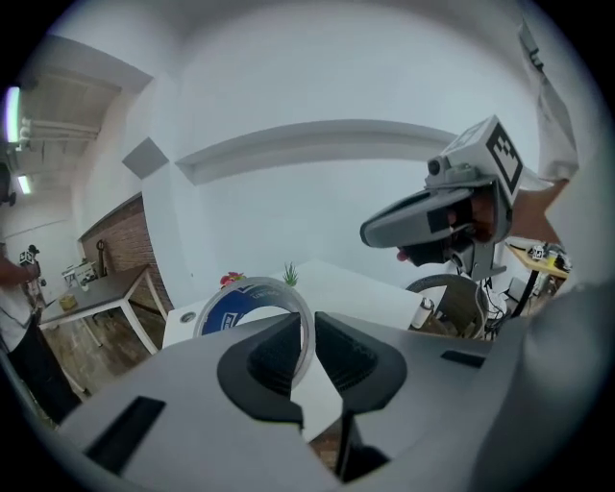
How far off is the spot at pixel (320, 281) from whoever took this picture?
It's about 65 cm away.
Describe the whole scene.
The camera looks past a gripper's dark fingers and a ring-shaped roll of tape towards a white table, with something red and a small green plant near the table's edge. On the right, a hand holds another grey gripper device with a black-and-white patterned cube on it. The room has white walls, and on the left a person stands near another table, with a brick wall beyond.
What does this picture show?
A wide-angle view from a gripper shows its black fingers at a roll of tape with a blue inside, with a white table behind it and a second gripper device held up on the right.
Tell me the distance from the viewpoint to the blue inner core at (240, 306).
It's about 12 cm away.
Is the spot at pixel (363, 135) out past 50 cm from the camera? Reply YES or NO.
YES
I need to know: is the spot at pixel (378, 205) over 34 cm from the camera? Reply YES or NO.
YES
